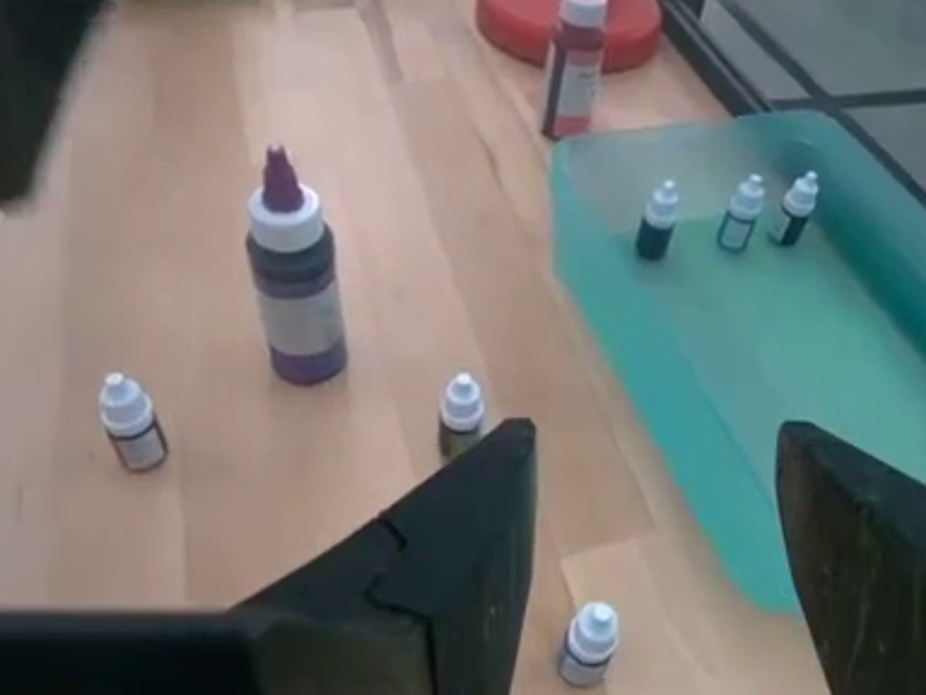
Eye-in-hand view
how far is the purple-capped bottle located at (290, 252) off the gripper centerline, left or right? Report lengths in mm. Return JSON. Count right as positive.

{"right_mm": -125}

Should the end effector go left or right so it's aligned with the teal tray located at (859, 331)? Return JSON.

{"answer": "right"}

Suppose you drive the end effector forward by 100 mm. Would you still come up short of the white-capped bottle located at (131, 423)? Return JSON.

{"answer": true}

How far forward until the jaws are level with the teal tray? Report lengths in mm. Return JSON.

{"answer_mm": 324}

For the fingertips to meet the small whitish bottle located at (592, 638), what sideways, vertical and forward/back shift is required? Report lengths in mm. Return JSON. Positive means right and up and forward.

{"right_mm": -7, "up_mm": -139, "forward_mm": 125}

